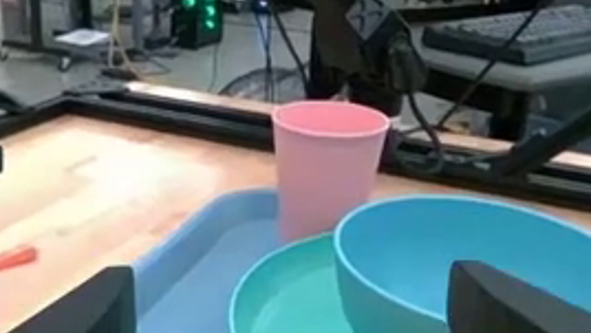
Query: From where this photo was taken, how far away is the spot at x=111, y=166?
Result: Approximately 0.700 m
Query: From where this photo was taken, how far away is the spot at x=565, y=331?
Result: Approximately 0.083 m
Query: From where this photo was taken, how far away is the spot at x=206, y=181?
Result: Approximately 0.682 m
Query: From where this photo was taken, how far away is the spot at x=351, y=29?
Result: Approximately 0.674 m
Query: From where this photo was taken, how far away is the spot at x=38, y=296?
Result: Approximately 0.464 m
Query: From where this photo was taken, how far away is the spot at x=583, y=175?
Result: Approximately 0.725 m
